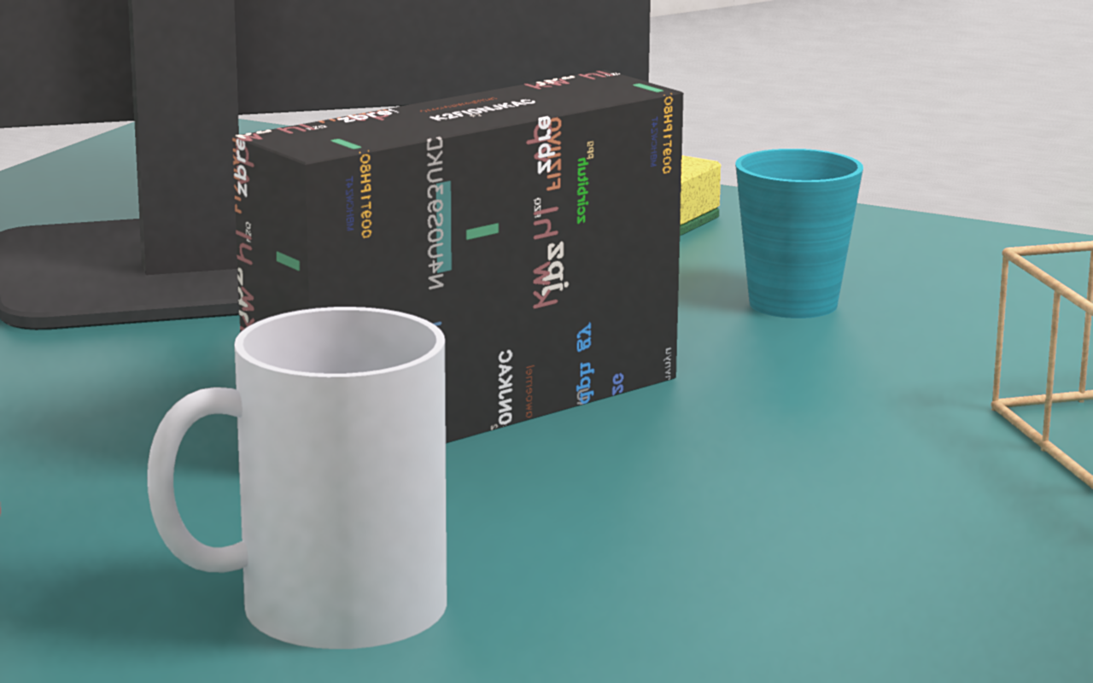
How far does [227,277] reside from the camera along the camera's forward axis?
1341mm

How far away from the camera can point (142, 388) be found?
1201 millimetres

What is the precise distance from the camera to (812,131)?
14.222 ft

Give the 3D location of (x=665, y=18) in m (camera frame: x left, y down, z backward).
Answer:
(-0.261, -0.709, -5.270)

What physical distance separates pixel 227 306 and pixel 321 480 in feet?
1.349

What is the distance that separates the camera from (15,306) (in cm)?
129.1

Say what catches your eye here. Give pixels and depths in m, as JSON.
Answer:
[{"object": "cup", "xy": [797, 228], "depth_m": 1.287}, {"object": "mug", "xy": [328, 476], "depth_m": 0.908}]

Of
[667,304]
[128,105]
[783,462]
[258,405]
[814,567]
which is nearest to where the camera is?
[258,405]

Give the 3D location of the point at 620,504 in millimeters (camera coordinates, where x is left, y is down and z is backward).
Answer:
(-33, 72, -1068)

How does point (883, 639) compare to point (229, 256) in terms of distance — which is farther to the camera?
point (229, 256)

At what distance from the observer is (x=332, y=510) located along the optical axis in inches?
35.94

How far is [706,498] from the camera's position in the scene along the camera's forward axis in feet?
3.527

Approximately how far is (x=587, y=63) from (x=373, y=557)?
0.542 metres

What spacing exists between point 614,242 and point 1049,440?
229 millimetres

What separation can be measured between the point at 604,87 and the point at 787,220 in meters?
0.160

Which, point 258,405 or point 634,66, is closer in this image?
point 258,405

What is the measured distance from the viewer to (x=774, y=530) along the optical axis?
3.418 feet

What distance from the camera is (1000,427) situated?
1.159 m
